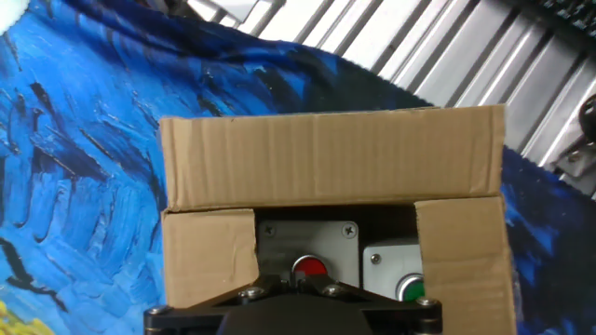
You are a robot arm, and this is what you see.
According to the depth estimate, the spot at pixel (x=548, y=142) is 41.0 cm from the camera.
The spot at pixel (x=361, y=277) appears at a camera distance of 31.5 cm.
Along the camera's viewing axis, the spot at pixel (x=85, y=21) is 40.4 cm out.
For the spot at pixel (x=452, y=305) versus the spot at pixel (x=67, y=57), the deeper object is the spot at pixel (x=67, y=57).
